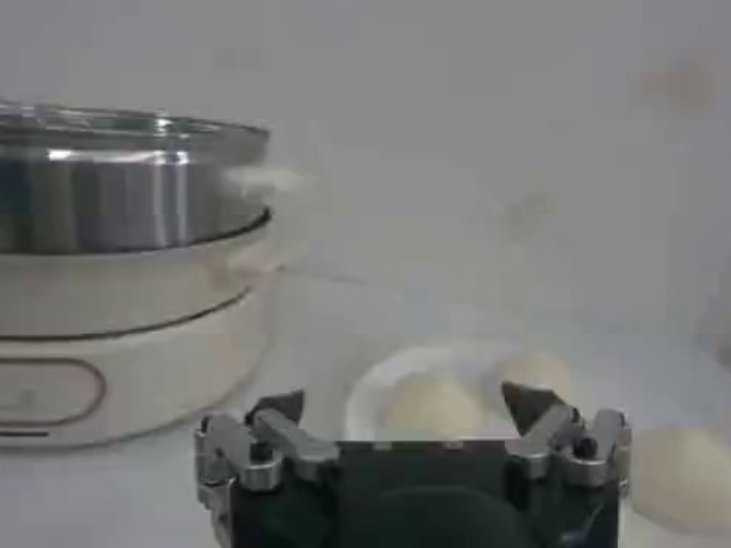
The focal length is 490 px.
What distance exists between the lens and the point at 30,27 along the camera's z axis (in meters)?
0.736

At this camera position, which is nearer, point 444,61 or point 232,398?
point 232,398

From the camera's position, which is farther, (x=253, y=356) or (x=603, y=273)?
(x=603, y=273)

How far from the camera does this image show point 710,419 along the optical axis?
458 mm

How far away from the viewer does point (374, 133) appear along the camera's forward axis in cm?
66.6

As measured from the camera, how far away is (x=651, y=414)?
1.491 ft

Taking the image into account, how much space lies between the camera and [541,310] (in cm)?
67.8

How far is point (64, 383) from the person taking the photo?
322mm

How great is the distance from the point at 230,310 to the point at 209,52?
0.465 m

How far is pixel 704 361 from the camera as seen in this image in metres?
0.587

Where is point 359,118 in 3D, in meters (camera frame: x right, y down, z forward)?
(-0.008, -0.212, 0.666)

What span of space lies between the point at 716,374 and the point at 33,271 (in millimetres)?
677

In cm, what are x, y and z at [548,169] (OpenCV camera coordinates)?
(24.1, -13.8, 63.1)

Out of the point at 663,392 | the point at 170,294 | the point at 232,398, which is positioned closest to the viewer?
the point at 170,294

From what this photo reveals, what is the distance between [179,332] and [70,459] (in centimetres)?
11.7

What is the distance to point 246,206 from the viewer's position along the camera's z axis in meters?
0.384

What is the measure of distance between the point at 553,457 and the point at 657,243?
60.9 centimetres

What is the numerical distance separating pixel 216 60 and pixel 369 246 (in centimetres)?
33.9

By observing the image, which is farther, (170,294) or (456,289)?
(456,289)

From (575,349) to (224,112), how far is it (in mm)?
579

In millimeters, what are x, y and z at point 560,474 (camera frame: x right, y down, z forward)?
(51, 53, 124)

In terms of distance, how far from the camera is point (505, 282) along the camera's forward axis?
0.677m

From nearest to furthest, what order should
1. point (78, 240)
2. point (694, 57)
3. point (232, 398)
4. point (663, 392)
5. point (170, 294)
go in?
point (78, 240) < point (170, 294) < point (232, 398) < point (663, 392) < point (694, 57)
